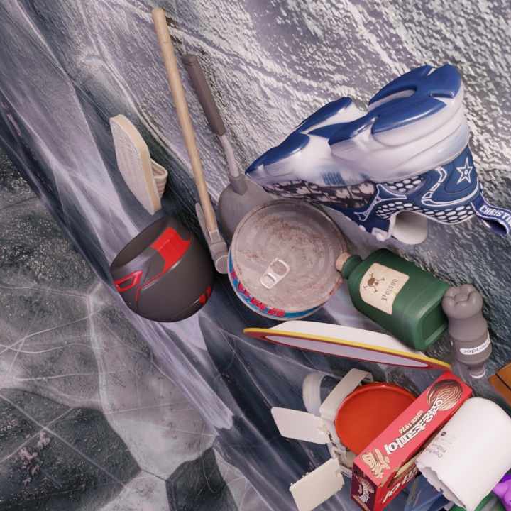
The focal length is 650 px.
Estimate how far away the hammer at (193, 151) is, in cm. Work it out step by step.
Edges: (153, 8), (223, 273)
Real size across the line of sight ≈ 34.8 cm
Size in pixels = √((223 − 153)² + (273 − 8)²) = 274 px
Depth = focal length × real size / size in pixels = 650 × 34.8 / 274 = 82.6 cm
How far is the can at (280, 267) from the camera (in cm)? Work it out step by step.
Edges: (287, 199), (287, 320)
Real size across the line of sight ≈ 13.6 cm
Size in pixels = 320 − 199 = 121 px
Depth = focal length × real size / size in pixels = 650 × 13.6 / 121 = 73.1 cm
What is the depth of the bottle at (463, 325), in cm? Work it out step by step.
Edges: (457, 285), (480, 377)
Real size across the line of sight ≈ 9.0 cm
Size in pixels = √((480 − 457)² + (377 − 285)²) = 95 px
Depth = focal length × real size / size in pixels = 650 × 9.0 / 95 = 61.6 cm
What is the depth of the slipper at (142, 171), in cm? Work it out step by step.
Edges: (109, 118), (163, 193)
Real size across the line of sight ≈ 15.4 cm
Size in pixels = √((163 − 109)² + (193 − 118)²) = 92 px
Depth = focal length × real size / size in pixels = 650 × 15.4 / 92 = 108.8 cm
